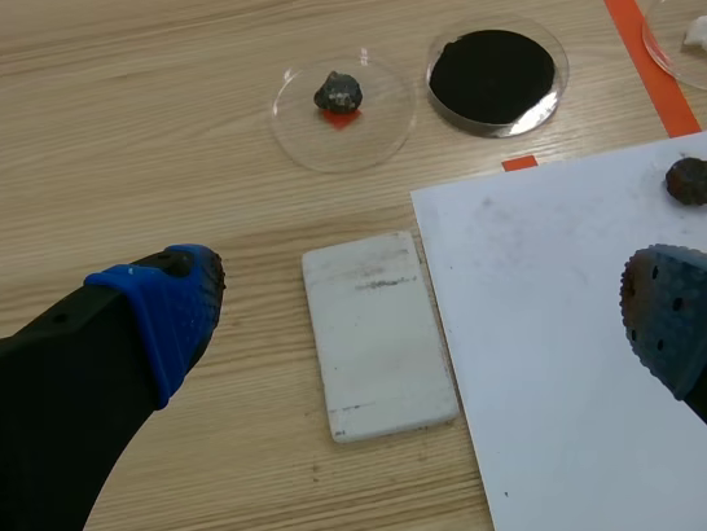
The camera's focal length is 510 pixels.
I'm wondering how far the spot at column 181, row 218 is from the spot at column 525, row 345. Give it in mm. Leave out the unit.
210
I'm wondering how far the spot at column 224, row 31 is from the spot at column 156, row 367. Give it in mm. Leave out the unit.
334
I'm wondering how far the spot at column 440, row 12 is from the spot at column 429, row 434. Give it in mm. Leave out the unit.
278
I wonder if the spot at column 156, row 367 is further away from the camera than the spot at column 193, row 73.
no
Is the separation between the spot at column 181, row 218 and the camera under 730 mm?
yes
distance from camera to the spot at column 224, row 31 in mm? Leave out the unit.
364
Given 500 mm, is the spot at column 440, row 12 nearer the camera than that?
yes
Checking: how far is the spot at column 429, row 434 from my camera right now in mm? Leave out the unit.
247
